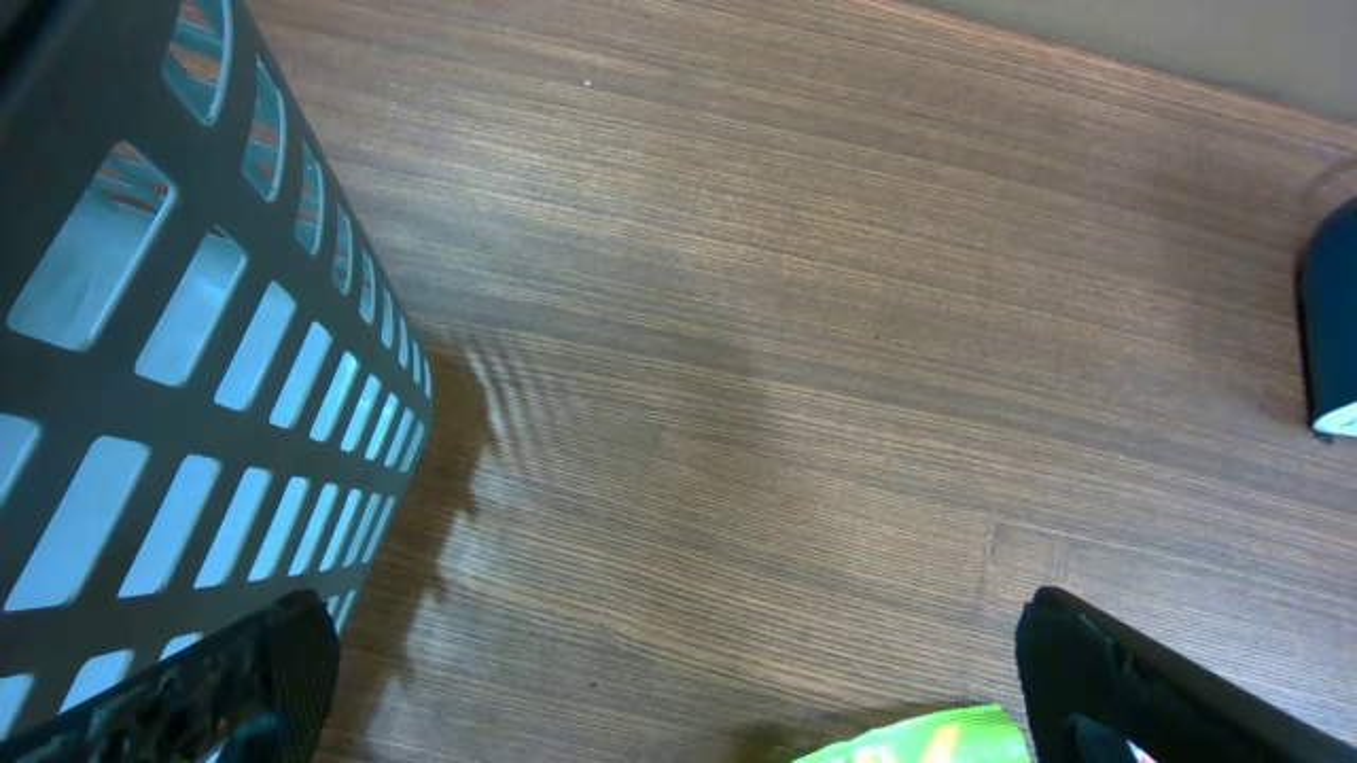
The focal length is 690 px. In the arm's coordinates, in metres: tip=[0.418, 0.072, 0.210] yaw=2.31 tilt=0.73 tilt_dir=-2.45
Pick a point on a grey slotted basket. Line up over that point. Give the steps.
Grey slotted basket: at (219, 380)
Going straight down, the gripper lands at: (653, 592)
Offset right in the image ≈ -0.088 m
Offset up in the image ≈ 0.042 m
Image right, in the arm's axes = (cos(yaw), sin(yaw)) = (cos(2.31), sin(2.31)) = (-0.674, 0.739)
Image up, in the arm's axes = (-sin(yaw), cos(yaw)) = (-0.739, -0.674)
Move = offset right · image right + offset up · image up = -0.088 · (-0.674, 0.739) + 0.042 · (-0.739, -0.674) = (0.028, -0.093) m
Target = tip + move = (0.418, 0.072) + (0.028, -0.093) = (0.446, -0.021) m
Length of the move = √(0.028² + (-0.093)²) = 0.097 m
Lined up before moving (within 0.02 m)? 0.097 ≥ 0.02, so no
